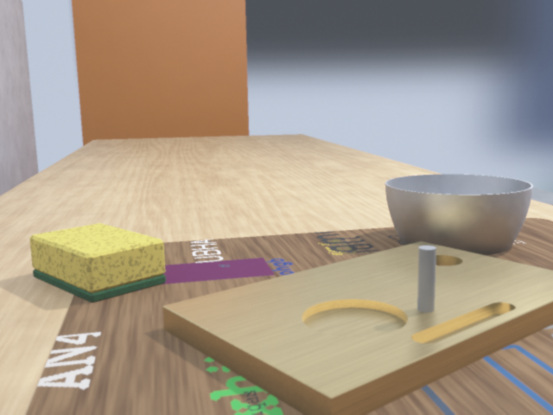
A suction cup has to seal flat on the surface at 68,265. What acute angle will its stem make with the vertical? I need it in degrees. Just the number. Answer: 90
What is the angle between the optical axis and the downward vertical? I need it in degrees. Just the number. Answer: 80
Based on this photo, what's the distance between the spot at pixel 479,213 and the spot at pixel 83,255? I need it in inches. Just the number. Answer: 11.1
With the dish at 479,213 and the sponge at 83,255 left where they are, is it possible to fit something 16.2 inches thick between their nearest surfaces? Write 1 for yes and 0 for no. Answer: 0
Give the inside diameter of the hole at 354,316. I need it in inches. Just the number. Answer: 2.1
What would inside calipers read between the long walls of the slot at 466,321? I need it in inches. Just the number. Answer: 0.5
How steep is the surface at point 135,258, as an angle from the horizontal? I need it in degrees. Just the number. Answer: 90
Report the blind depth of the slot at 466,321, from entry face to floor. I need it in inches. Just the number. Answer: 0.3
